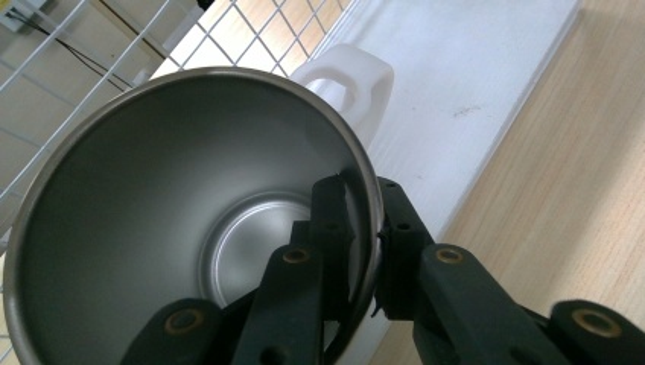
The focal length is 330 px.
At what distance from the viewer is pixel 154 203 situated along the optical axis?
0.461 ft

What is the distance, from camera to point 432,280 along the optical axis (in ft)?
0.214

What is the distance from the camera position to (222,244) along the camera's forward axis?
6.57 inches

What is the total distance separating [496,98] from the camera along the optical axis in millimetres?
178

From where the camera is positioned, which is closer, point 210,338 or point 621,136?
point 210,338

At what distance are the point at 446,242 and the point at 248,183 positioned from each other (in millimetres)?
106

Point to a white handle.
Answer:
[350, 85]

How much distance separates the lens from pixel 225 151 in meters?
0.145

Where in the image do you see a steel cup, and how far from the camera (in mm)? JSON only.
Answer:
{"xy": [174, 221], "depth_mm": 152}

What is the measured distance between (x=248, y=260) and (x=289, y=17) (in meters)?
0.239

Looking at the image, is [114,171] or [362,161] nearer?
[362,161]

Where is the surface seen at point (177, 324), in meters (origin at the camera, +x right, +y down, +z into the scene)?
(-0.025, 0.024, 0.056)

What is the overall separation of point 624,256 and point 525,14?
0.142m

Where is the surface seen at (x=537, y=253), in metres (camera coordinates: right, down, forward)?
(0.100, 0.033, 0.153)

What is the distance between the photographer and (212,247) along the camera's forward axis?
166 mm

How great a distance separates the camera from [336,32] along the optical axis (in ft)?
0.839

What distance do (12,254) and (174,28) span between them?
1.628m

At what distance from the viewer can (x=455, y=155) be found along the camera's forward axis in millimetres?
174

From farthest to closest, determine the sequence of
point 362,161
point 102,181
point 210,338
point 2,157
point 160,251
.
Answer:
point 2,157
point 160,251
point 102,181
point 362,161
point 210,338
